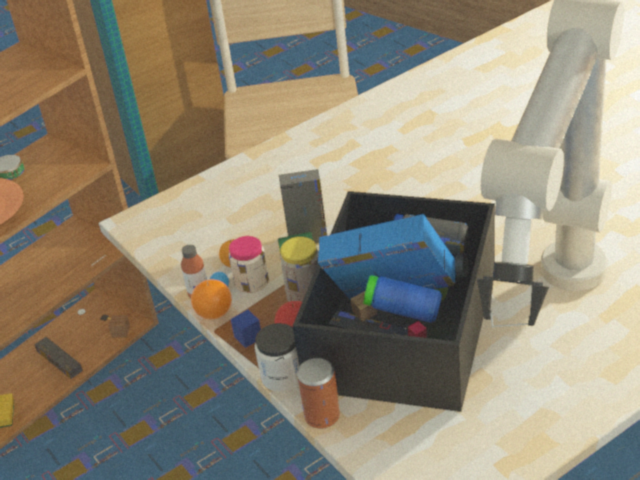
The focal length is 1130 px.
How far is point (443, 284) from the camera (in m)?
2.144
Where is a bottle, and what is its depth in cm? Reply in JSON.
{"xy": [192, 268], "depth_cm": 230.3}
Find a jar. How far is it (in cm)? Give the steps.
Pixel: (298, 266)
Opposite edges: (299, 237), (299, 300)
Span in the image = 300 − 237 = 63 px
Real span ≈ 12.8 cm
Distance = focal length × real span / span in the image = 1130 × 12.8 / 63 = 229.6 cm
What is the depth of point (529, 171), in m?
1.785
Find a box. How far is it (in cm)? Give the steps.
Pixel: (303, 203)
Opposite edges: (284, 210), (323, 205)
Span in the image = √((323 − 284)² + (210 − 205)²) = 39 px
Real span ≈ 8.2 cm
Distance = focal length × real span / span in the image = 1130 × 8.2 / 39 = 237.6 cm
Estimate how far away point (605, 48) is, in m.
1.900
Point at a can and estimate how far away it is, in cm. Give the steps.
Pixel: (318, 393)
Opposite edges: (313, 359), (324, 427)
Span in the image = √((324 − 313)² + (427 − 359)²) = 69 px
Real span ≈ 13.0 cm
Distance = focal length × real span / span in the image = 1130 × 13.0 / 69 = 212.9 cm
